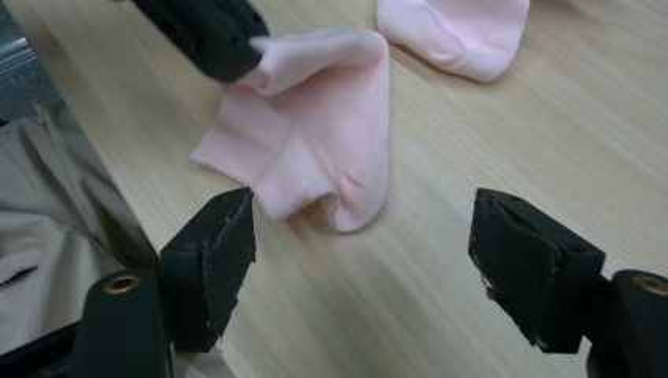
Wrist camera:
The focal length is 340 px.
How much jaw opening does the sock require? A rough figure will do.
85 millimetres
